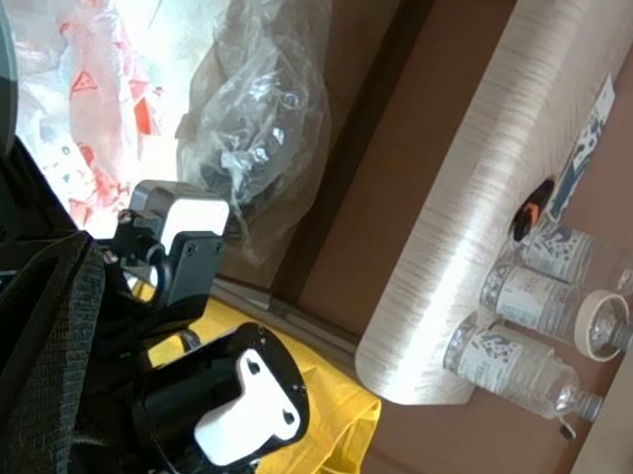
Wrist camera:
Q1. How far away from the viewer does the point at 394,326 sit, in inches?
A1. around 30 in

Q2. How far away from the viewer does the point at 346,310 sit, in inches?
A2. around 47 in

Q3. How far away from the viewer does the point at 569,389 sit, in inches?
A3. around 33 in

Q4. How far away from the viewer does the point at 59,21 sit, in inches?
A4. around 24 in

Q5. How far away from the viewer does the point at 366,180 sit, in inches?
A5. around 49 in

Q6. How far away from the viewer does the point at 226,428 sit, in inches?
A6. around 11 in

